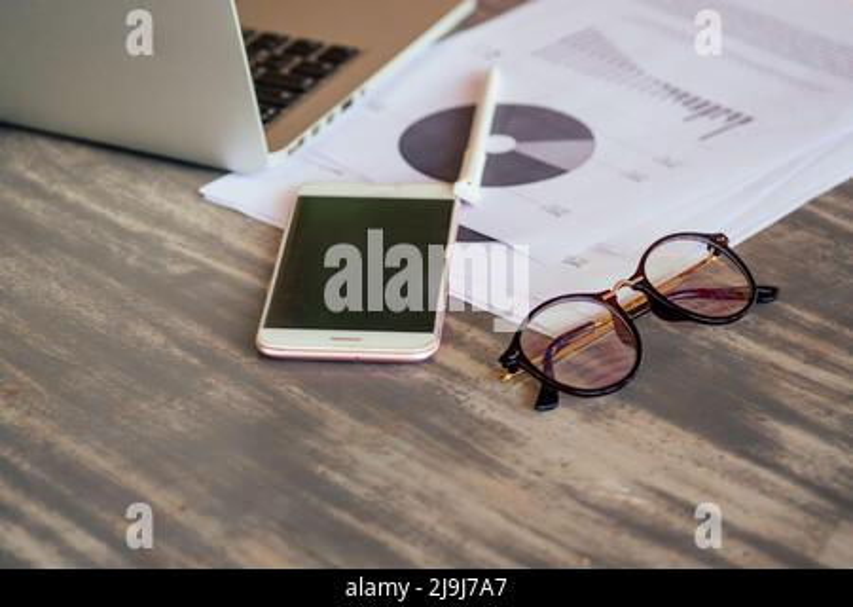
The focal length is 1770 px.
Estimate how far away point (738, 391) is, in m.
0.884
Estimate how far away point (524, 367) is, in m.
0.890
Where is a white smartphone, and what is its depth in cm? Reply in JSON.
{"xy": [361, 274], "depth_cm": 93.6}
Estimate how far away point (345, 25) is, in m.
1.158
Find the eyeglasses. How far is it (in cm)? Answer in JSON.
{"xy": [611, 329], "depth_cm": 91.4}
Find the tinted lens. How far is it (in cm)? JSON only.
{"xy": [580, 344], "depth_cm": 90.9}
